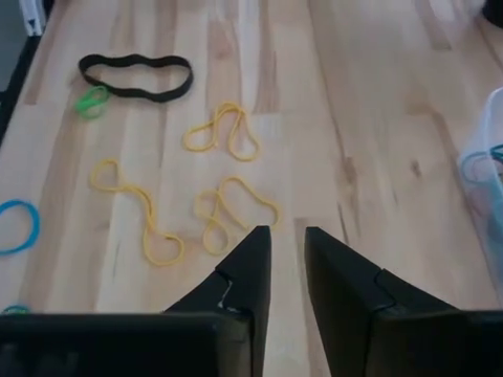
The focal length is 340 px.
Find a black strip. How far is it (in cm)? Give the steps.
Position in the image: (123, 62)
Opposite edges: (82, 77), (191, 80)
Span in pixels = √((191 - 82)² + (80 - 77)²) = 109 px
True span ≈ 13.8 cm
Distance from the camera = focal length · true span / span in pixels = 340 · 13.8 / 109 = 43.0 cm
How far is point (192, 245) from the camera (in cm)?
31.4
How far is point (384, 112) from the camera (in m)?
0.377
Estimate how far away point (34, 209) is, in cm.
33.7
